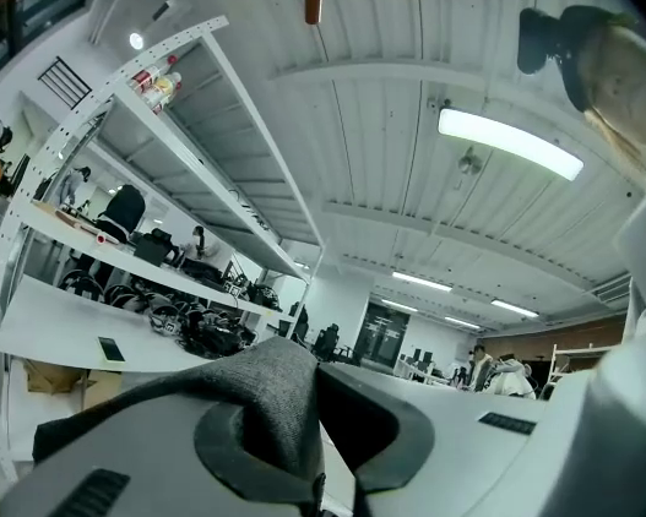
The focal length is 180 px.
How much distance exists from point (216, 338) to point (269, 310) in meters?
0.427

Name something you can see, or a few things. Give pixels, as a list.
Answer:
- grey fabric [270, 391]

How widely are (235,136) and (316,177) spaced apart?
69.75 inches

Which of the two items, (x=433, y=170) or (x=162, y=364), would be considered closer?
(x=162, y=364)

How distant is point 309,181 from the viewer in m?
2.667

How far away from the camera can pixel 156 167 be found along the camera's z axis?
2.056 feet

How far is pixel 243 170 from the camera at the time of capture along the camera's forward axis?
118.8 centimetres

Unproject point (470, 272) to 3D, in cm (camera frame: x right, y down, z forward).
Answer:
(291.5, 22.6, 319.2)

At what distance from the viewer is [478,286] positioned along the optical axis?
3.487 m

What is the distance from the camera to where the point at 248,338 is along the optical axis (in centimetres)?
149.5

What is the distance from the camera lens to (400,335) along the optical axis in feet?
16.872

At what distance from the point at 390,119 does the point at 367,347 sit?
17.716 feet

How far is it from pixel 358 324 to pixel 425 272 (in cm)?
231.3

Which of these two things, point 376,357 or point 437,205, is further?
point 376,357

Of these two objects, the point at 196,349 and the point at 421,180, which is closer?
the point at 196,349

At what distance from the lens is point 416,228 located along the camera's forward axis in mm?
2554

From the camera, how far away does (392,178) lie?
2.121 m

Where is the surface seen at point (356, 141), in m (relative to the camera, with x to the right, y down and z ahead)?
(0.368, -1.254, 1.831)
